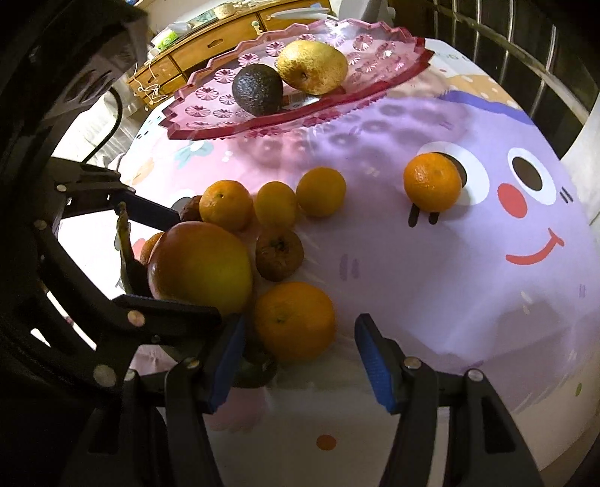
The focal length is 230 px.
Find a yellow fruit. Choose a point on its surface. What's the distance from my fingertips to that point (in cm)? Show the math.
Where the fingertips would meet: at (302, 321), depth ≈ 12.9 cm
Yellow fruit: at (321, 188), depth ≈ 13.9 cm
Forward = object depth - fingertip depth = 13.9 - 12.9 = 1.0 cm
Right of the fingertips ≈ 1.2 cm
Down from the fingertips ≈ -8.0 cm
Straight-line distance = sqrt(forward^2 + right^2 + down^2) = sqrt(1.0^2 + 1.2^2 + (-8.0)^2) = 8.2 cm
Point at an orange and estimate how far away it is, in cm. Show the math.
Pixel: (294, 317)
Edge pixels: (254, 325), (334, 317)
Size in the image = sqrt((334 - 254)^2 + (325 - 317)^2) = 80 px
Actual size ≈ 4.2 cm
Depth = focal length * actual size / size in the image = 230 * 4.2 / 80 = 12.1 cm
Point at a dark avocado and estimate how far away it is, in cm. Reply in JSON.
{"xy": [257, 88], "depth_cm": 17.9}
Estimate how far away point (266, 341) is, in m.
0.111
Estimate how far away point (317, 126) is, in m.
0.197
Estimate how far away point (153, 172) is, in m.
0.258
